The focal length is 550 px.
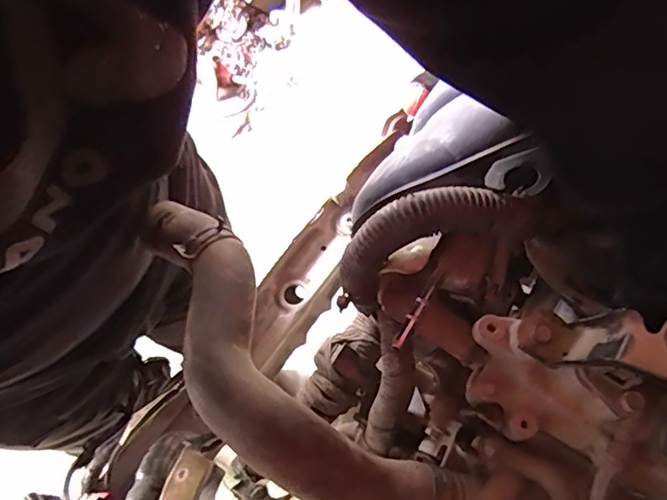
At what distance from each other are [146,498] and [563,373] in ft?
1.301

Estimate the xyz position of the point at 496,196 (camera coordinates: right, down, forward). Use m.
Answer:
(0.086, -0.028, 0.284)

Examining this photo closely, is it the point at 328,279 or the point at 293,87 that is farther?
the point at 293,87

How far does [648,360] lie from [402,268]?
13.2 centimetres

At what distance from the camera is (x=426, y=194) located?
286 mm

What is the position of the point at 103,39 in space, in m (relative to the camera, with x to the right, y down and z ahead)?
(-0.087, -0.080, 0.220)

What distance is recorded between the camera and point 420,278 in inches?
13.52

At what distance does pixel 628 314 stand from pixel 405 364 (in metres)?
0.174

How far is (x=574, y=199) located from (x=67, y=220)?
0.247 metres

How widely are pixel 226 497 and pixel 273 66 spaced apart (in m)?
1.569

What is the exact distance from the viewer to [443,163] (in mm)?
319

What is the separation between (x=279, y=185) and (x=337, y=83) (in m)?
0.373

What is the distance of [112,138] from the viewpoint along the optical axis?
0.260m

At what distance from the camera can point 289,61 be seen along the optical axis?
5.904ft

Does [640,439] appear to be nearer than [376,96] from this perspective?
Yes

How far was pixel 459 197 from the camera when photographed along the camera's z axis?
0.931 feet

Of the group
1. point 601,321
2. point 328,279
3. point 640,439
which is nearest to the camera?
point 601,321

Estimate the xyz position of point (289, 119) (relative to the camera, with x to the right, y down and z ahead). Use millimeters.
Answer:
(-135, -416, 1787)

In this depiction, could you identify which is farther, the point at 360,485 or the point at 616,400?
the point at 360,485

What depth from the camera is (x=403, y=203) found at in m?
0.288

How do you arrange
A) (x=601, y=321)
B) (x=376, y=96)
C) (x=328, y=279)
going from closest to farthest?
(x=601, y=321) < (x=328, y=279) < (x=376, y=96)

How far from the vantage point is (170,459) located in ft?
1.774

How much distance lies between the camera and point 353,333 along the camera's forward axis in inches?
17.03
